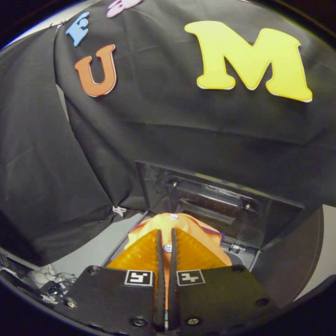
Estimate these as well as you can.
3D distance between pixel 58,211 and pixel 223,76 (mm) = 1337
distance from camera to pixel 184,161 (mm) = 657
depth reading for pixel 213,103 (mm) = 429
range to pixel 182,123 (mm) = 539
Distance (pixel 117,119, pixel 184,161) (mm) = 406
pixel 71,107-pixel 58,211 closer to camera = pixel 71,107
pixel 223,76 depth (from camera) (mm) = 344
